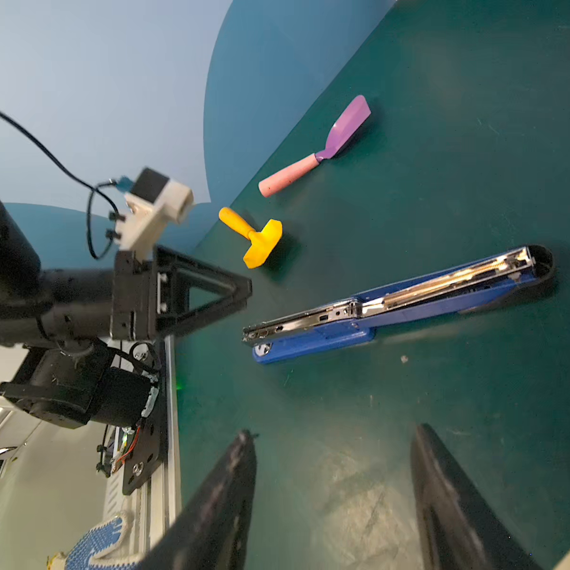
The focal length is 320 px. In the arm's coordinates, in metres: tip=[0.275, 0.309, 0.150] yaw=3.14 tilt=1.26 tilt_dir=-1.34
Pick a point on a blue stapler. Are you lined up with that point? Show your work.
Blue stapler: pixel (512, 276)
Where the gripper would land, going straight down: (468, 495)
Error right in the image ≈ 0.066 m
Error up in the image ≈ 0.100 m
Image right, in the arm's axes = (cos(yaw), sin(yaw)) = (cos(3.14), sin(3.14)) = (-1.000, 0.002)
Image up, in the arm's axes = (-sin(yaw), cos(yaw)) = (-0.002, -1.000)
Move = error right × image right + error up × image up = 0.066 × (-1.000, 0.002) + 0.100 × (-0.002, -1.000) = (-0.066, -0.100) m
Target = tip + move = (0.275, 0.309) + (-0.066, -0.100) = (0.209, 0.209) m
Distance to move = √((-0.066)² + (-0.100)²) = 0.120 m
Lined up (within 0.02 m)? 0.120 ≥ 0.02, so no
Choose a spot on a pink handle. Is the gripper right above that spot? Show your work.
Pink handle: pixel (281, 179)
Where the gripper would land, going straight down: (468, 495)
Error right in the image ≈ -0.162 m
Error up in the image ≈ 0.386 m
Image right, in the arm's axes = (cos(yaw), sin(yaw)) = (cos(3.14), sin(3.14)) = (-1.000, 0.002)
Image up, in the arm's axes = (-sin(yaw), cos(yaw)) = (-0.002, -1.000)
Move = error right × image right + error up × image up = -0.162 × (-1.000, 0.002) + 0.386 × (-0.002, -1.000) = (0.161, -0.386) m
Target = tip + move = (0.275, 0.309) + (0.161, -0.386) = (0.436, -0.077) m
Distance to move = √(0.161² + (-0.386)²) = 0.418 m
Lined up (within 0.02 m)? 0.418 ≥ 0.02, so no
